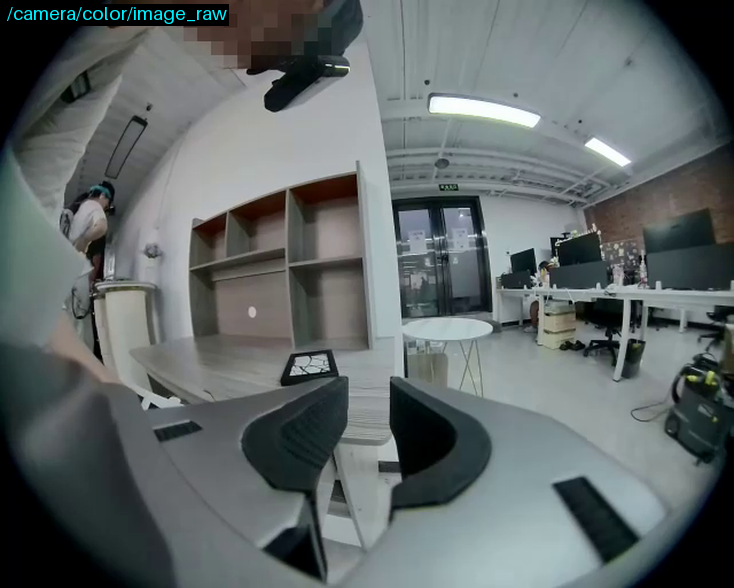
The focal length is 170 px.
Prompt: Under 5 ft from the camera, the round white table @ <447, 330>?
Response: yep

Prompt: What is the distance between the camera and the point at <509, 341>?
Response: 7.2 ft

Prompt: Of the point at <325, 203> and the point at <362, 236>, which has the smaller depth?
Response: the point at <362, 236>

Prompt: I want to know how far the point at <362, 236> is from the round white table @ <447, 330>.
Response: 2.1 ft

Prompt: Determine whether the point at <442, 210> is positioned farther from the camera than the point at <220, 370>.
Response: yep

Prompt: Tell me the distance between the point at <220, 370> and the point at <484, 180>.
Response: 13.8 ft

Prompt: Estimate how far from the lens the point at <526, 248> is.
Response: 9.2 ft

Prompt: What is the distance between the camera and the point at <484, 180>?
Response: 8.6 ft

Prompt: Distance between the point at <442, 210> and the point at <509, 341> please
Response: 8.9 ft

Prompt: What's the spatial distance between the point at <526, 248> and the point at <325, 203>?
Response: 13.6 ft

